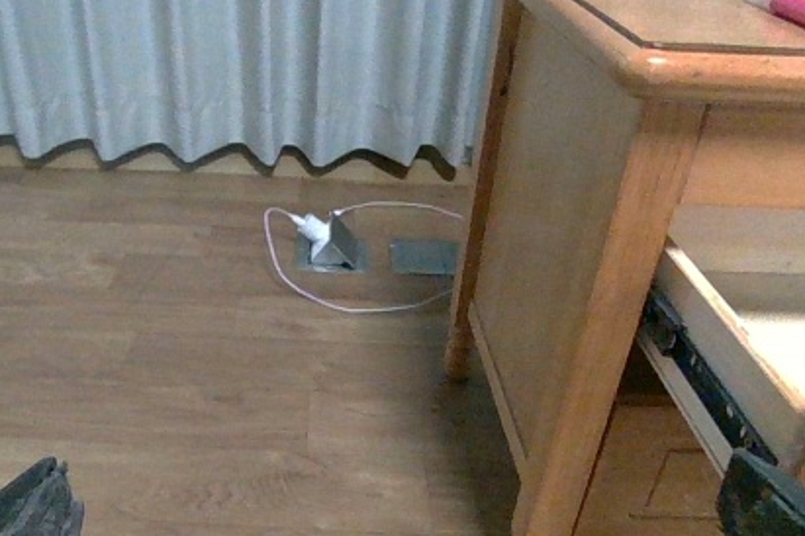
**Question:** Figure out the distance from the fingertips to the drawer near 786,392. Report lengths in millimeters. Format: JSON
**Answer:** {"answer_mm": 346}

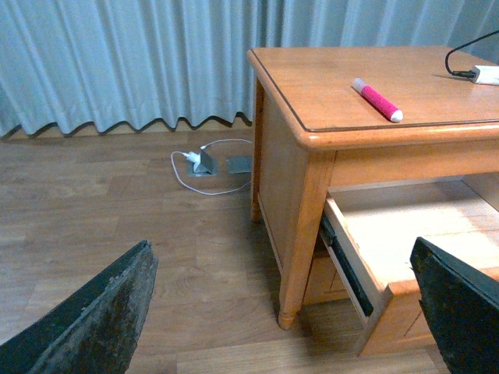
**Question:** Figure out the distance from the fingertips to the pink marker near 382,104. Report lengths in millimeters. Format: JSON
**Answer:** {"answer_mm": 355}

